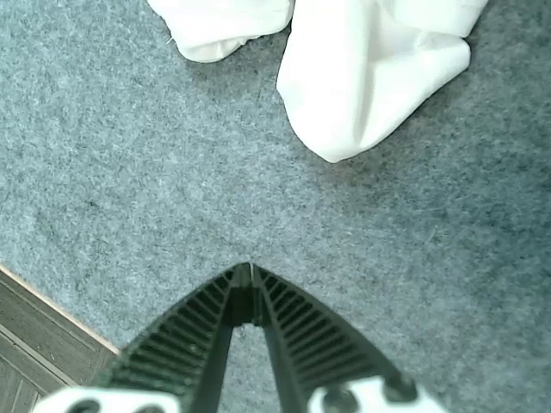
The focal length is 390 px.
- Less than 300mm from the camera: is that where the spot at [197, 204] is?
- yes
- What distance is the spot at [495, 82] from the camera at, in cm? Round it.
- roughly 17cm
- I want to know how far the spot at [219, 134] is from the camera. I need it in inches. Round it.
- roughly 8in
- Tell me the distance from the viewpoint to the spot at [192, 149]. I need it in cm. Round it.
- roughly 22cm
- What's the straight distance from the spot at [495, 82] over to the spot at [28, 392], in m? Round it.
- roughly 1.55m
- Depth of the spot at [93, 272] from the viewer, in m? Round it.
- roughly 0.25m
